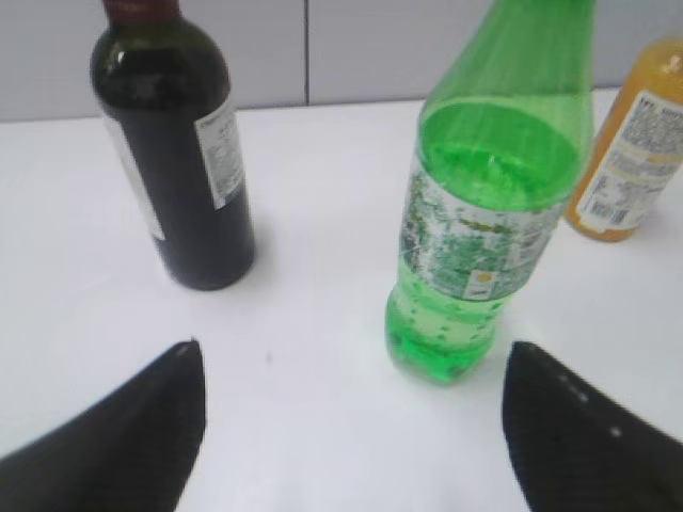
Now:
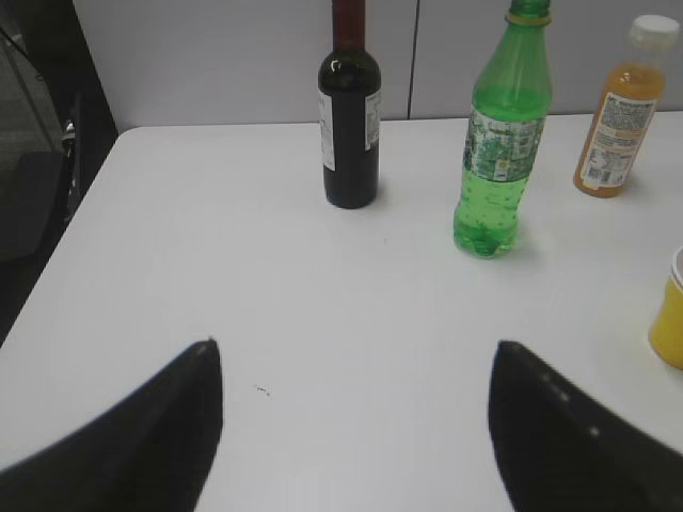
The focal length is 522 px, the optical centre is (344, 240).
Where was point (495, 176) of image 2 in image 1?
[468, 293]
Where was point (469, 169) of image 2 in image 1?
[413, 270]
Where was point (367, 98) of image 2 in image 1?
[200, 123]
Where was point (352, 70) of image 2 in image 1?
[159, 65]
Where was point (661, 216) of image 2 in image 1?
out of view
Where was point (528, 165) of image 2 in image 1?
[531, 269]
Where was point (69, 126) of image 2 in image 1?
out of view
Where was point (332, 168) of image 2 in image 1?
[160, 236]
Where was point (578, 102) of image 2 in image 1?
hidden
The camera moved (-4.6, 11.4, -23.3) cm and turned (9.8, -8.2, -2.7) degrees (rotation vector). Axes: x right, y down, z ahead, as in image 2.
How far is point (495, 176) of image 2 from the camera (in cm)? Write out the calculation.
Match in image 1: (468, 293)
Lens distortion: small
Without the rotation = (468, 293) rotated by (-9.8, 8.2, 2.7) degrees = (551, 399)
Disparity in y = 399 - 176 = 223 px
Pixels from centre = 399 - 240 = 159 px
Depth = (focal length * move down - pixels from centre * move ahead) / disparity = (522 * 11.4 - 159 * (-23.3)) / 223 = (5950.8 - (-3704.7)) / 223 = 9655.5 / 223 = 43.3 cm
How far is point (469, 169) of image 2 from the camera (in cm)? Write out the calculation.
Match in image 1: (413, 270)
Lens distortion: small
Without the rotation = (413, 270) rotated by (-9.8, 8.2, 2.7) degrees = (490, 369)
Disparity in y = 369 - 169 = 200 px
Pixels from centre = 369 - 240 = 129 px
Depth = (focal length * move down - pixels from centre * move ahead) / disparity = (522 * 11.4 - 129 * (-23.3)) / 200 = (5950.8 - (-3005.7)) / 200 = 8956.5 / 200 = 44.8 cm
